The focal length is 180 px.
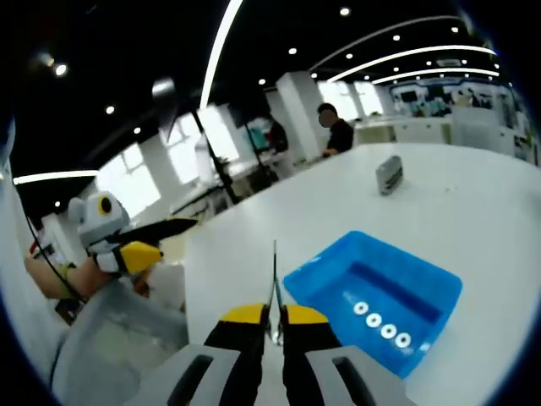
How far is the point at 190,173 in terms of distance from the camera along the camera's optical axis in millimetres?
3748

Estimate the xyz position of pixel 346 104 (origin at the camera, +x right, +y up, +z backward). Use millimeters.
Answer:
(2247, 3446, -4394)

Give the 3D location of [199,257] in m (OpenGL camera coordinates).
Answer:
(-0.203, -0.113, -0.454)

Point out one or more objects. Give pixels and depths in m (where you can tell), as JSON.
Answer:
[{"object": "thin metal tweezers", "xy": [275, 275]}, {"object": "blue container", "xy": [375, 296], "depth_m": 0.176}]

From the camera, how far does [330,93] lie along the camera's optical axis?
4143mm

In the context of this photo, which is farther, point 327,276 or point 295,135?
point 295,135

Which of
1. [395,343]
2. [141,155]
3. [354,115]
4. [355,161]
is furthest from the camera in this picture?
[354,115]

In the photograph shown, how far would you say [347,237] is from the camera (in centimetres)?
22.4

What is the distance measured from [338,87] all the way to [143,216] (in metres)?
6.518

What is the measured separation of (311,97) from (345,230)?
3.947m

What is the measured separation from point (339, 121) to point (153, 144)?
387.5 centimetres

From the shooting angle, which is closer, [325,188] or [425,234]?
[425,234]

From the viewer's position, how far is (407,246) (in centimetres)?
21.9

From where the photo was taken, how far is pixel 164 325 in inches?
8.25

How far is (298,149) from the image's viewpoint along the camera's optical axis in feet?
14.396

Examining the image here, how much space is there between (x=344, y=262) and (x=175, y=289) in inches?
31.79

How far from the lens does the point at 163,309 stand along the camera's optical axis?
0.228 m

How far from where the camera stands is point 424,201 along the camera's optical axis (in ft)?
0.930
